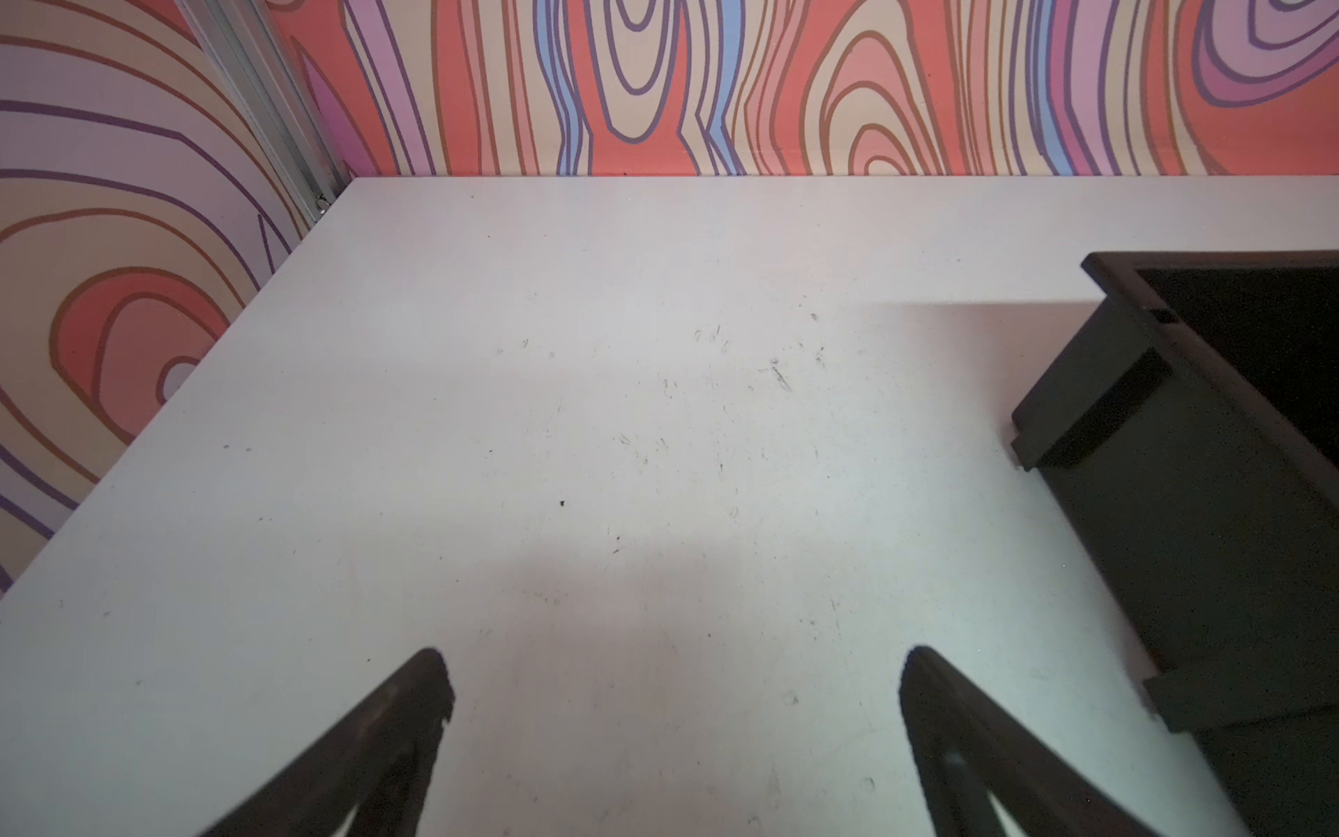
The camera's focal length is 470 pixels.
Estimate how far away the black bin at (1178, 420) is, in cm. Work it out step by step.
Actual span: about 14.9 cm
Edges: (1176, 254), (1176, 730)
Apparent span = 730 - 254 = 476 px
Distance = focal length * actual span / apparent span = 470 * 14.9 / 476 = 14.7 cm
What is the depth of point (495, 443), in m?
0.216
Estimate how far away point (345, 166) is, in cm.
40.1
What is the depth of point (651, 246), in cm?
31.4
